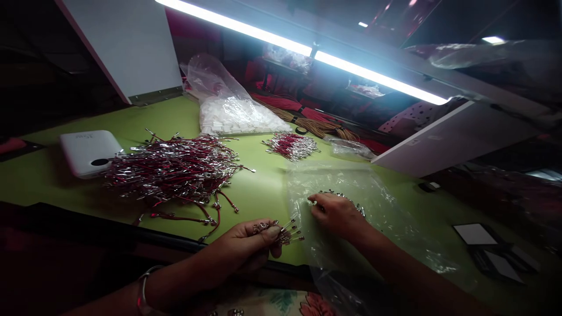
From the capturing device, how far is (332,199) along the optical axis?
26.6 centimetres

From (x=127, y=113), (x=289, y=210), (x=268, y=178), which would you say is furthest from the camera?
(x=127, y=113)

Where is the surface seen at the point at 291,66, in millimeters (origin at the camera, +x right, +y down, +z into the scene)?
(71, -1594, 1752)

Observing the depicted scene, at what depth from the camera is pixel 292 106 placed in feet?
2.241

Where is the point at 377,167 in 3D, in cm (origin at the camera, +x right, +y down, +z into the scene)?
(37.9, 4.2, 56.5)

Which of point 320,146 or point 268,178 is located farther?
point 320,146

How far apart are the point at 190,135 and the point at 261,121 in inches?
9.11

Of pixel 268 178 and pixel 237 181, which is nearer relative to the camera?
pixel 237 181

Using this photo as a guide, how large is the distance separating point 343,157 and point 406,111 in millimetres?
779

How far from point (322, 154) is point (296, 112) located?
14.41 inches

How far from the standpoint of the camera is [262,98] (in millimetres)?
700

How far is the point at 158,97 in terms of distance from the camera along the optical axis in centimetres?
48.3

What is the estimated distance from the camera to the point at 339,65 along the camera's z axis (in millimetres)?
254

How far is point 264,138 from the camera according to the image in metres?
0.484

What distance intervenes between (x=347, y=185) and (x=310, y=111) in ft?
1.665

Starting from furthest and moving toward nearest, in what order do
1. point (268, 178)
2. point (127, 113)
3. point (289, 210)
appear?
point (127, 113) > point (268, 178) > point (289, 210)

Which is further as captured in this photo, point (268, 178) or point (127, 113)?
point (127, 113)

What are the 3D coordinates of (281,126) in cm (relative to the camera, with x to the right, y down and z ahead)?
(-1.6, -16.9, 53.0)

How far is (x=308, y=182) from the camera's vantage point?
393 mm

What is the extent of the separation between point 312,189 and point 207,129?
1.229 feet

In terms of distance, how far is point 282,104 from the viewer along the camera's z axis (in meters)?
0.677

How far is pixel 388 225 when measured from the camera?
0.352m

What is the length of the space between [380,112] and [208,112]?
2.121m
